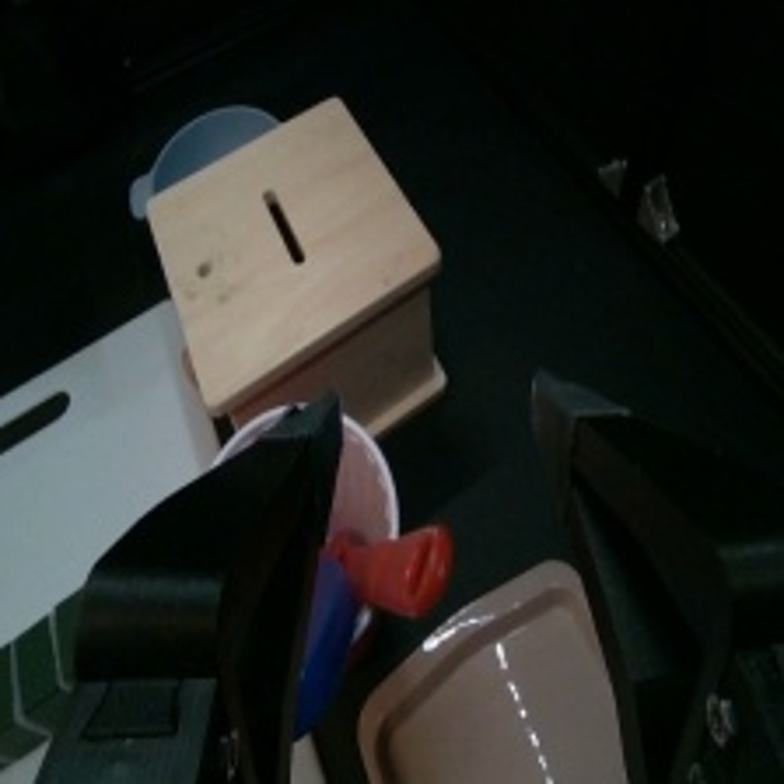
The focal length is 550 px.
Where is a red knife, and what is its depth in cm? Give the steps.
Pixel: (393, 568)
Endpoints: (389, 540), (395, 613)
Span in pixels = √((395 − 389)² + (613 − 540)²) = 73 px
True span ≈ 2.7 cm
Depth = focal length × true span ÷ span in pixels = 550 × 2.7 ÷ 73 = 20.3 cm
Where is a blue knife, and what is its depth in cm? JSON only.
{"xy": [330, 610], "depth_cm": 21.0}
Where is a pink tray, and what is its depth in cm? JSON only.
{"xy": [516, 708], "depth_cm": 31.1}
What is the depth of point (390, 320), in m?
0.34
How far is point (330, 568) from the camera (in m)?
0.26
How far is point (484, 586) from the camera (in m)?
0.34
